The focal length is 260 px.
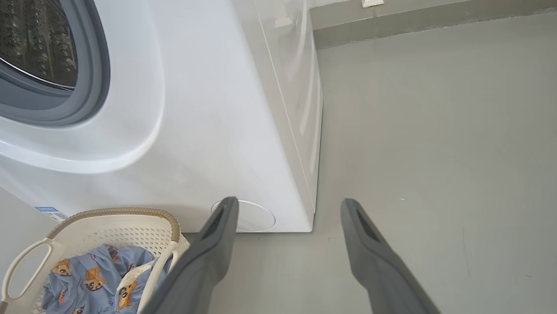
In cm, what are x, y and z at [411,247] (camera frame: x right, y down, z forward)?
(20.6, 14.0, 40.2)

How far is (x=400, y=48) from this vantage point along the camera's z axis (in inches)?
31.79

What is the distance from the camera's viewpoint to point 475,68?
652mm

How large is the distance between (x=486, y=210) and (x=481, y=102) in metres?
0.288

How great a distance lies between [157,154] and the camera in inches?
13.25

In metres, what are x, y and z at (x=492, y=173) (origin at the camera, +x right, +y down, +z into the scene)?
(0.372, 0.029, 0.447)

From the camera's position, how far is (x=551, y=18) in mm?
717

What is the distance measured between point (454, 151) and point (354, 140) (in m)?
0.196

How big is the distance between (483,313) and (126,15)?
51.7 centimetres

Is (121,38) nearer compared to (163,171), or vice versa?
(121,38)

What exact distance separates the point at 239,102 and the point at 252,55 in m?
0.048

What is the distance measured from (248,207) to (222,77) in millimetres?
223

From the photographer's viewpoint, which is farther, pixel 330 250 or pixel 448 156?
pixel 448 156

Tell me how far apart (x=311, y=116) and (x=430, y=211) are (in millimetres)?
261

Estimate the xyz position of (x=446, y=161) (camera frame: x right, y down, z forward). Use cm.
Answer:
(31.7, 0.8, 49.1)

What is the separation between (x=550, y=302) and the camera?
0.307 meters

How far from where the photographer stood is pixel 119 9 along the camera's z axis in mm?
220

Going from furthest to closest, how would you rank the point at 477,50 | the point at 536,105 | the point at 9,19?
the point at 477,50 > the point at 536,105 > the point at 9,19

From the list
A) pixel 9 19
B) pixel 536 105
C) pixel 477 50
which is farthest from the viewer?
pixel 477 50

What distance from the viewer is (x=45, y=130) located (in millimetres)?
364

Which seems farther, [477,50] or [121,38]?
[477,50]

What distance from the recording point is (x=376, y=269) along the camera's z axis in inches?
2.81

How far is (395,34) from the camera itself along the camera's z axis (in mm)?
869
